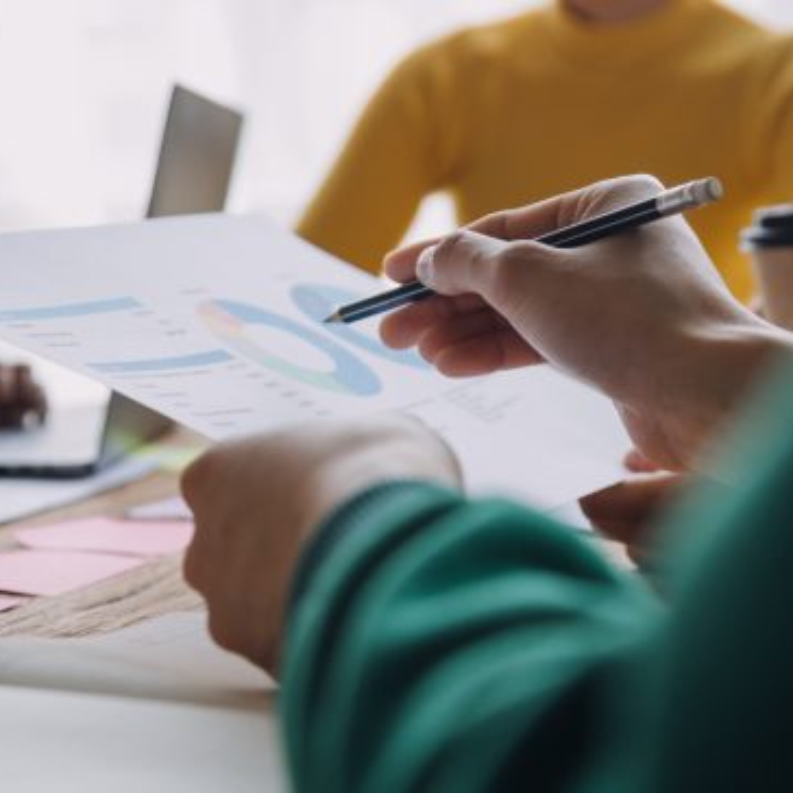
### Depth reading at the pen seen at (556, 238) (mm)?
786 millimetres.

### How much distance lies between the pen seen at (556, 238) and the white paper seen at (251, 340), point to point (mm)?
129 millimetres.

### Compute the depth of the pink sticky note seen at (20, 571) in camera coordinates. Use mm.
807 millimetres.

